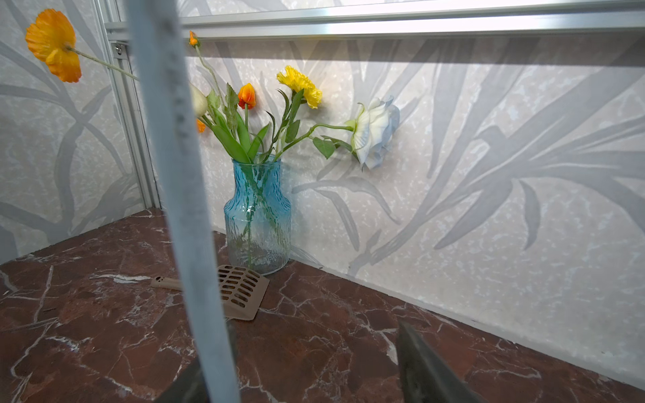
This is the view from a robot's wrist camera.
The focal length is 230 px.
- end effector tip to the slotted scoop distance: 12.4 in
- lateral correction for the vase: left 4.0 in
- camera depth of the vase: 15.7 in
